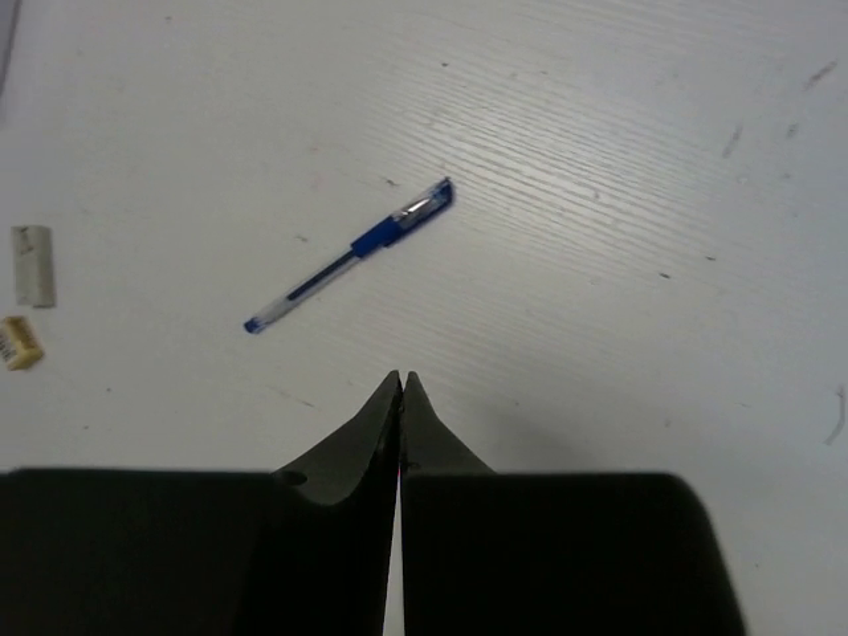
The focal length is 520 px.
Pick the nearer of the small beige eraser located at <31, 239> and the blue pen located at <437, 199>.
blue pen
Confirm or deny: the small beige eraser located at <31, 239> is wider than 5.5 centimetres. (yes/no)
no
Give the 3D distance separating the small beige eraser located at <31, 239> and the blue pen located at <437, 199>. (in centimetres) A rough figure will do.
28
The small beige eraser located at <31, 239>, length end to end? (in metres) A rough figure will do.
0.05
